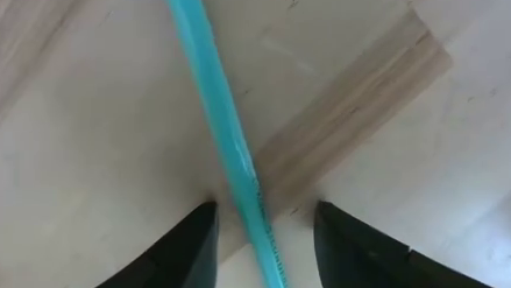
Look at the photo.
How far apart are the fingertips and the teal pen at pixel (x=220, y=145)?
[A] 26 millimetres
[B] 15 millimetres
A
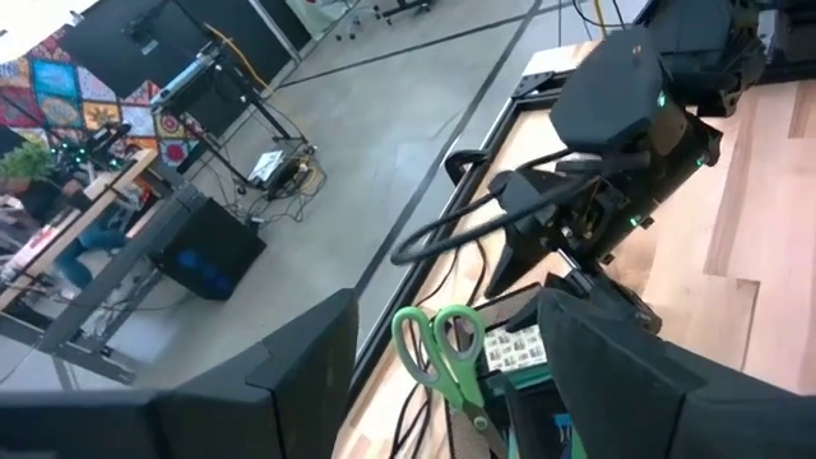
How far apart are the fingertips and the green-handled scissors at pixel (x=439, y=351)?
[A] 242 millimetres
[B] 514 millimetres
A
